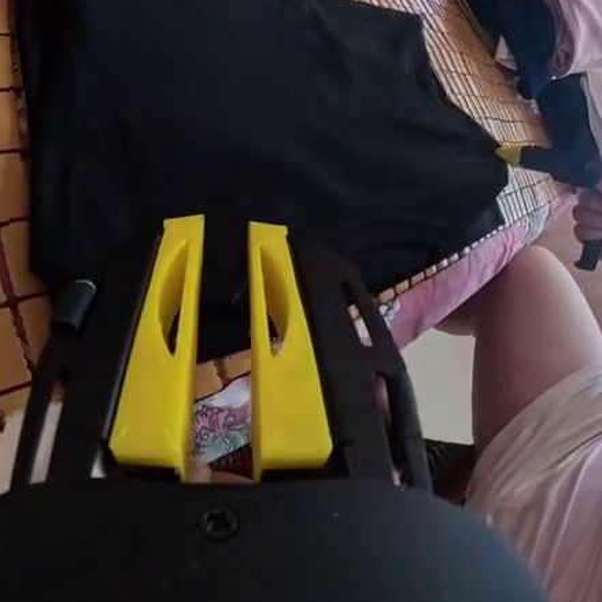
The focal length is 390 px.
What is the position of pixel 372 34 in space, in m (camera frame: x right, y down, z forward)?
(0.097, -0.306, 0.384)

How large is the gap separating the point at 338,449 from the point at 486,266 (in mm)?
495

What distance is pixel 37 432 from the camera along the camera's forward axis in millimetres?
61

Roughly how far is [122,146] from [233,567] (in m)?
0.222

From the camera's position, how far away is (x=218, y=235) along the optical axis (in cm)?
23.6

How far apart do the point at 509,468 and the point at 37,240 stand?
470 millimetres

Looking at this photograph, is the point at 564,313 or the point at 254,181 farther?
the point at 564,313

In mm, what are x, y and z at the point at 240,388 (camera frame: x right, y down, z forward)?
(-36, 56, 239)

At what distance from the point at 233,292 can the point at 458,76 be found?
1.782 ft

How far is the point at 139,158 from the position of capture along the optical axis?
0.207 m

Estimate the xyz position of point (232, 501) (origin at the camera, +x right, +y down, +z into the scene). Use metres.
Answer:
(-0.009, 0.031, 0.055)

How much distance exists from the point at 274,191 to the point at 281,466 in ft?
0.744

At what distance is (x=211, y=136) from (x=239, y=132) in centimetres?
2.3

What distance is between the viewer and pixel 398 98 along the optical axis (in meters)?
0.383

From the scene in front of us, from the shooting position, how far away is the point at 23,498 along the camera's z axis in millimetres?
47

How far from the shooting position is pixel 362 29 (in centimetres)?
37.4

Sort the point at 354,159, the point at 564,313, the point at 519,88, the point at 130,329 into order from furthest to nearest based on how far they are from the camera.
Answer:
1. the point at 519,88
2. the point at 564,313
3. the point at 354,159
4. the point at 130,329

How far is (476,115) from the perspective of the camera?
0.529m

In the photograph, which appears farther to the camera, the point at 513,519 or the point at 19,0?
the point at 513,519

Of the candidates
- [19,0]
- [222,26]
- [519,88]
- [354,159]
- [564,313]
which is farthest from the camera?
[519,88]

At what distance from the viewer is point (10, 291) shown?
16.1 cm

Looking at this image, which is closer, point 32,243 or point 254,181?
point 32,243

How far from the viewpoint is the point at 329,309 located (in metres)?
0.093
